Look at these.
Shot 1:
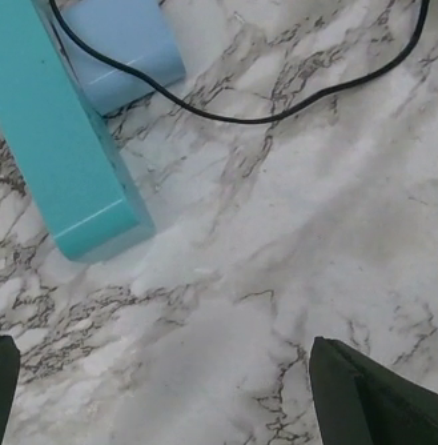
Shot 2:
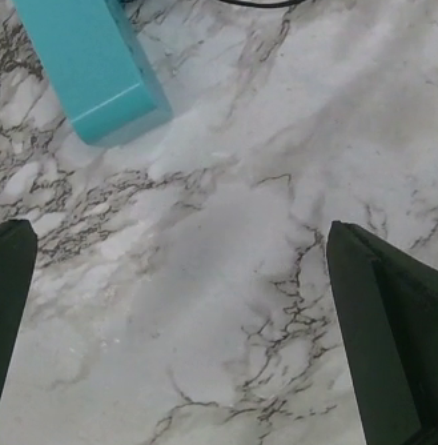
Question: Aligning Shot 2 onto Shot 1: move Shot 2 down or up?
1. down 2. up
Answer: 1

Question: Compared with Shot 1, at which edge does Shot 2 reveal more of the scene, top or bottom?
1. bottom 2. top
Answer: 1

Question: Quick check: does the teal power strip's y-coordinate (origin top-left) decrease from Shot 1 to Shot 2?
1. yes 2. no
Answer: 1

